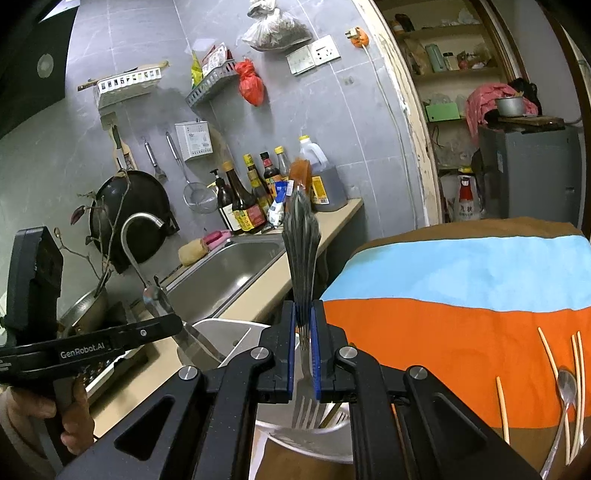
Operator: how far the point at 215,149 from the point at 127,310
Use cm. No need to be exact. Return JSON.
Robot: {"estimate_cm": 71}
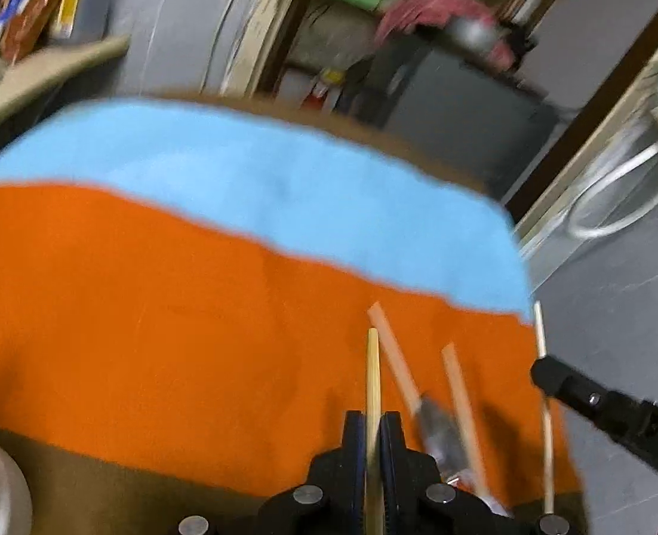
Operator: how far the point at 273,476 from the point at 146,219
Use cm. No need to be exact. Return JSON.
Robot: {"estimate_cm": 17}
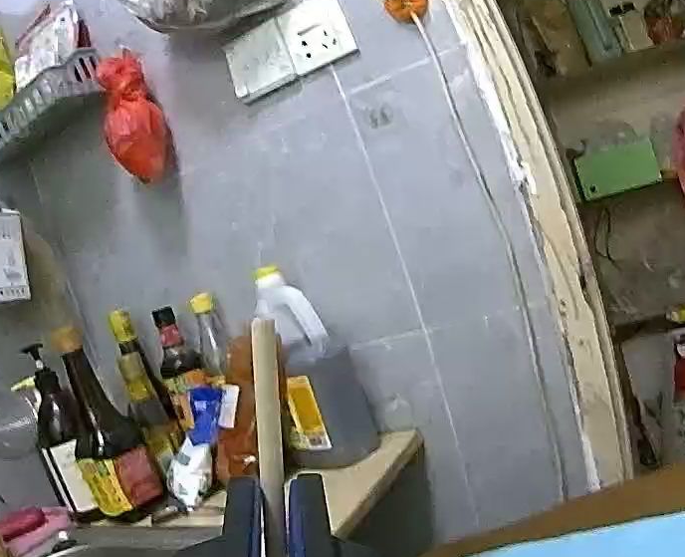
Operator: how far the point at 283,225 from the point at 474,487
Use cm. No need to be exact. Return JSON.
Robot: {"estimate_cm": 42}
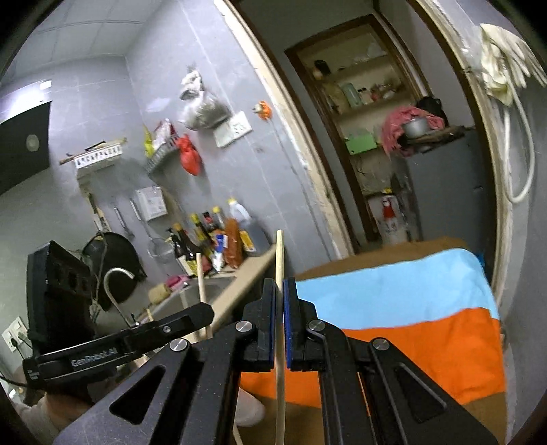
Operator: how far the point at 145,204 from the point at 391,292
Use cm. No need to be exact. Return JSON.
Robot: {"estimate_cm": 102}
